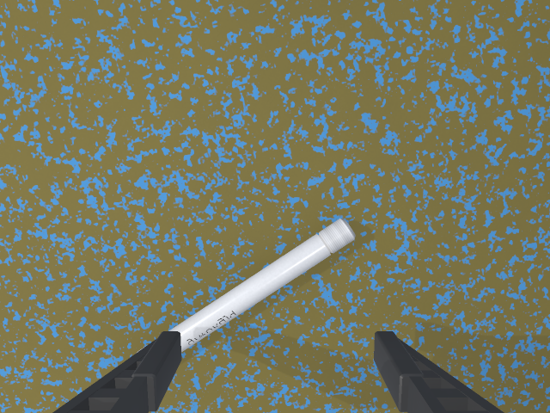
the pen at (265,282) depth (from camera) - 11.6 cm
the point at (121,93) distance from viewpoint - 11.7 cm
the point at (374,206) depth estimate - 12.3 cm
the point at (155,334) camera range - 12.8 cm
distance from the point at (296,281) to the point at (192,322) - 4.2 cm
range to the point at (296,281) - 12.6 cm
3D distance between the pen at (265,282) and the point at (121,93) - 8.6 cm
depth of the point at (192,322) - 11.9 cm
